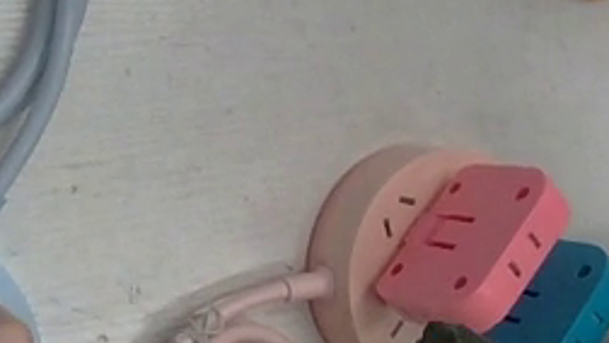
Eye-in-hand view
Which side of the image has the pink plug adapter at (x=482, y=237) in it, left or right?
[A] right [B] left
[A] right
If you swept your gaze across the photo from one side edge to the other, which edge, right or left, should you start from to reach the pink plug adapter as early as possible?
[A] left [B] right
[B] right
